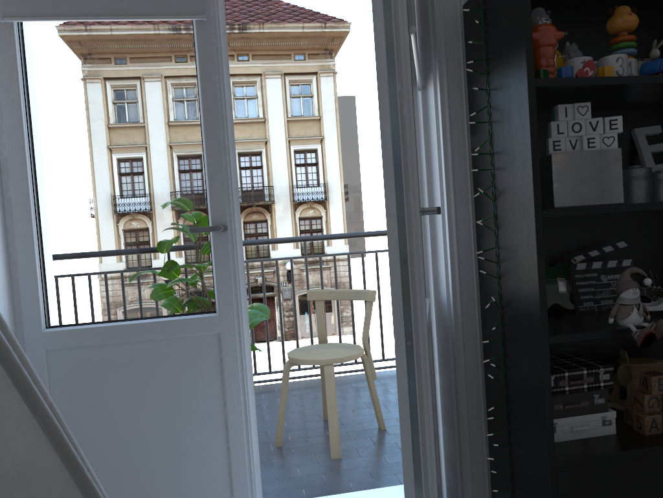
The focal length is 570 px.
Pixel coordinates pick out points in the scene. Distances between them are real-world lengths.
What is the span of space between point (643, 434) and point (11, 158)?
1.89m

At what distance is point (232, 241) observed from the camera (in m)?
1.75

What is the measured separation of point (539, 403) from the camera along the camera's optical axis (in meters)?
1.40

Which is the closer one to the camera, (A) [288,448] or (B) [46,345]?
(B) [46,345]

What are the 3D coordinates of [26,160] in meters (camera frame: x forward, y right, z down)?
(1.64, -0.87, -0.27)

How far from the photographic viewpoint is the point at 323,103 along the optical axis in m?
24.1

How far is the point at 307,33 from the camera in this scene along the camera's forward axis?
2340 cm

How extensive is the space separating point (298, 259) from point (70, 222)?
22381 mm

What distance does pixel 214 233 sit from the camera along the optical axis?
1.74 metres

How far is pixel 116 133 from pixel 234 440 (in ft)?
3.25

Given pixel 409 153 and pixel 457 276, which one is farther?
pixel 457 276

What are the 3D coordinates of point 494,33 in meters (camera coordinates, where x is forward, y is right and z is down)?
(1.48, 0.42, -0.57)

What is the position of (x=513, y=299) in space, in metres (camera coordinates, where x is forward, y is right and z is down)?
(1.49, 0.47, 0.12)

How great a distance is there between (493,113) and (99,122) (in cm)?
112

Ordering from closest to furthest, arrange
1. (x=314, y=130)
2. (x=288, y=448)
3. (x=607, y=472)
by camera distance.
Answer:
(x=607, y=472)
(x=288, y=448)
(x=314, y=130)

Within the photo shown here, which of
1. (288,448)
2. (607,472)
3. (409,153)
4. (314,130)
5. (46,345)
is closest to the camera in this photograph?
(409,153)

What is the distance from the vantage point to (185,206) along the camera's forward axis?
1735mm

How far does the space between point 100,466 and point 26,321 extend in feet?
1.58

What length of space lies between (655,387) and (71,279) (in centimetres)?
165

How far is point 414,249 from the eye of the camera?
126cm

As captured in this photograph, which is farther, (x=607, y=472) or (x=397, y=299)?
(x=607, y=472)

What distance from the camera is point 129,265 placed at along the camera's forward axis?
171 cm

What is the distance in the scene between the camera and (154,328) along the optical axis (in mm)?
1717
